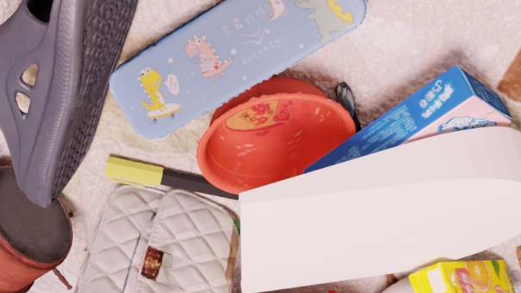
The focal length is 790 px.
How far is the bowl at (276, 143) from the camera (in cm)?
64.1
